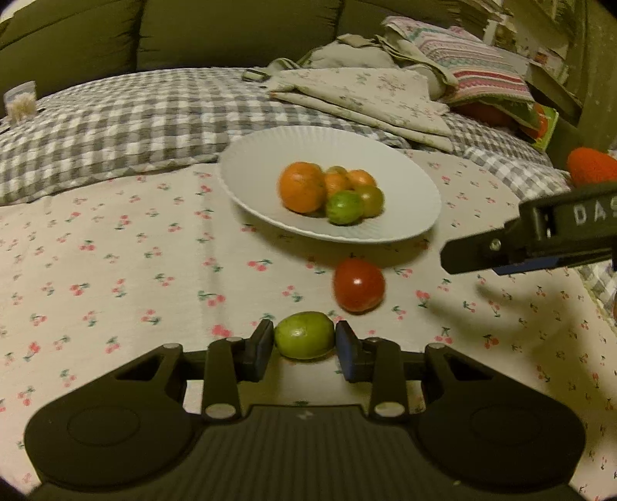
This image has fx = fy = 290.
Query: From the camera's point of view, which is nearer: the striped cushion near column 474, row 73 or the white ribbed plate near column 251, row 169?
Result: I'd say the white ribbed plate.
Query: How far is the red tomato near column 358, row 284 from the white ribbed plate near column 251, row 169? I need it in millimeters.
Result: 158 mm or so.
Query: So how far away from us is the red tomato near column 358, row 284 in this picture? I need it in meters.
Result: The camera is 0.183 m from the red tomato near column 358, row 284.
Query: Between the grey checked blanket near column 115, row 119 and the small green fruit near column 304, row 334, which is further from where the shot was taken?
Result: The grey checked blanket is more distant.
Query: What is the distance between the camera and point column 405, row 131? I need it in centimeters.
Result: Estimated at 37.9 cm.
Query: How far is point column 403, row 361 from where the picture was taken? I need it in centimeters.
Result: About 8.6 cm.
